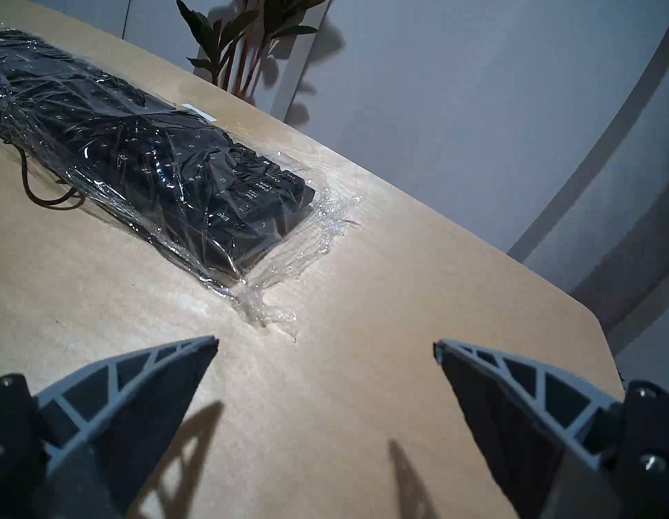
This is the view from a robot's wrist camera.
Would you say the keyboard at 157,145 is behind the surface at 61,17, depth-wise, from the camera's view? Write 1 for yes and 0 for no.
0
